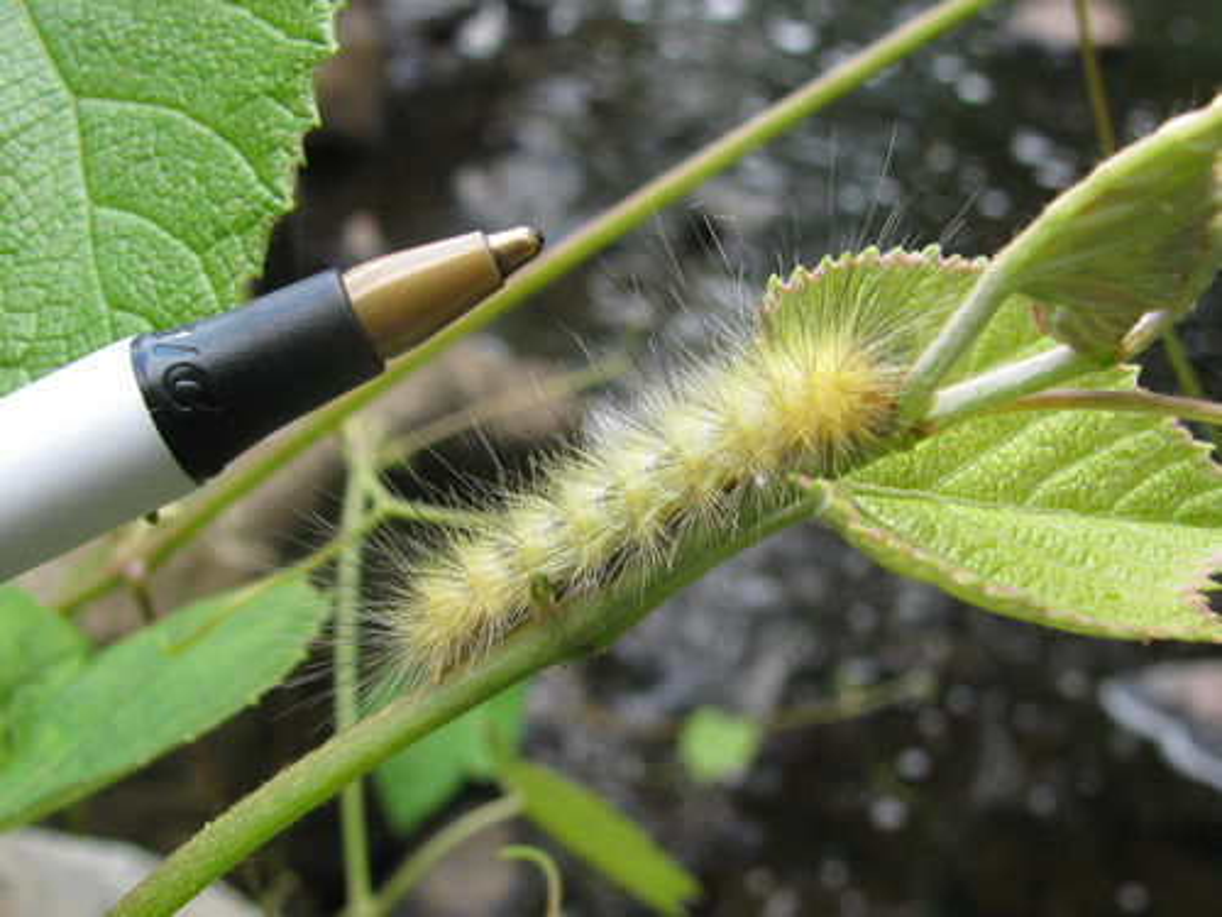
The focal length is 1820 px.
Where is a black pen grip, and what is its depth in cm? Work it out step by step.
Pixel: (250, 370)
Edges: (152, 419), (355, 321)
Span in the image = √((355 − 152)² + (419 − 321)²) = 225 px
True span ≈ 1.1 cm
Distance from the camera = focal length × true span ÷ span in the image = 1820 × 1.1 ÷ 225 = 8.9 cm
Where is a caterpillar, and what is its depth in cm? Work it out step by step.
Pixel: (680, 453)
Edges: (387, 654), (978, 262)
Span in the image = √((978 − 387)² + (654 − 262)²) = 709 px
True span ≈ 4.5 cm
Distance from the camera = focal length × true span ÷ span in the image = 1820 × 4.5 ÷ 709 = 11.6 cm
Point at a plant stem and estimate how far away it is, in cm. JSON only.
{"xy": [1008, 385], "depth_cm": 9.0}
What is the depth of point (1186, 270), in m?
0.084
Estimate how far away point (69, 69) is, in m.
0.114
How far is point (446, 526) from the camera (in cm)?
13.2
